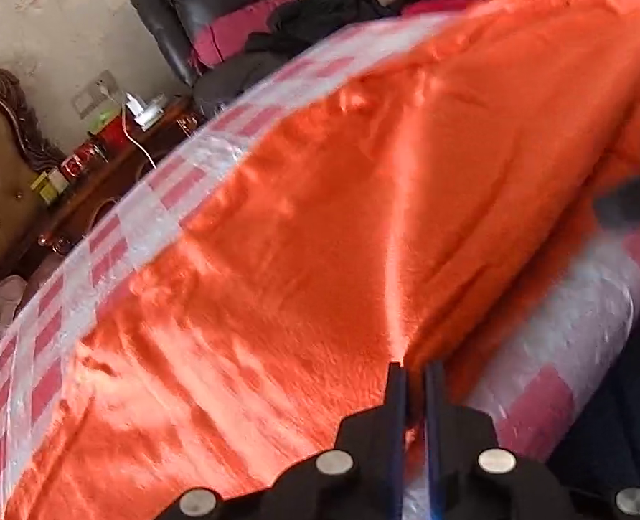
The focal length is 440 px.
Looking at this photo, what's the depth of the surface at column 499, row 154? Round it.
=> 19cm
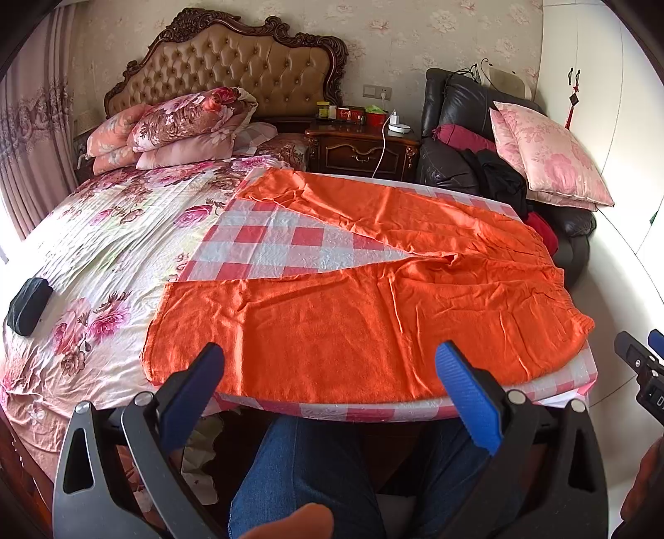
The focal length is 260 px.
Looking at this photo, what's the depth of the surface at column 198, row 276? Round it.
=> 44cm
